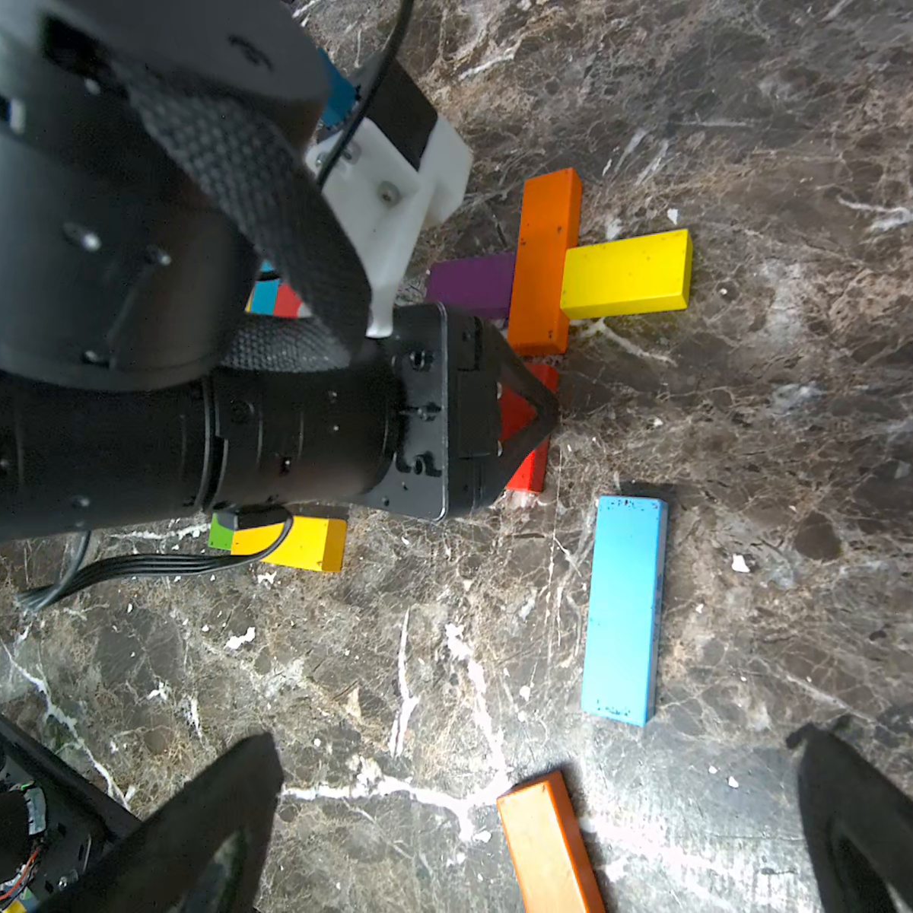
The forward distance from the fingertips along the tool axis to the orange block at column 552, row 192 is 23.7 centimeters.
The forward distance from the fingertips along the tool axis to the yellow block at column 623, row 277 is 19.0 centimeters.
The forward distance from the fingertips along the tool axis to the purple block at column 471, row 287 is 23.3 centimeters.
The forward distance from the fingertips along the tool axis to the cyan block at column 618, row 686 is 9.1 centimeters.
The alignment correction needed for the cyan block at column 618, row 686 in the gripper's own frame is 3.6 centimeters right and 8.3 centimeters down.
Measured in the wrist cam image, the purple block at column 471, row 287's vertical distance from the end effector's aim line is 4.5 centimeters up.
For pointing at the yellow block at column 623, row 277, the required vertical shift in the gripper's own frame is up.
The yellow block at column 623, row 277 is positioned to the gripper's right.
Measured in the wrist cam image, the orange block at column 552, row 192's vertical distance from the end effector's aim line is 8.9 centimeters up.
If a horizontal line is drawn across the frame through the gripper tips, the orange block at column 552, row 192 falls above it.
